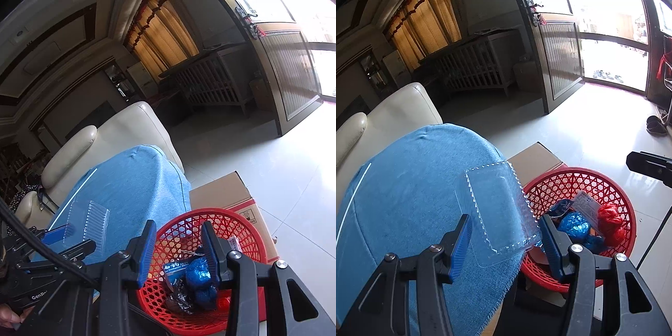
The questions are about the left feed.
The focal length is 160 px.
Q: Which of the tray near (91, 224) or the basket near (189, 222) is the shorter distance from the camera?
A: the tray
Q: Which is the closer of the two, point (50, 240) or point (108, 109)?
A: point (50, 240)
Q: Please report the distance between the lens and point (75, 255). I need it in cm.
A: 13.7 cm
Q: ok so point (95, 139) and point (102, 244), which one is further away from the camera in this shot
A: point (95, 139)
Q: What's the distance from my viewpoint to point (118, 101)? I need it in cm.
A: 441.0 cm
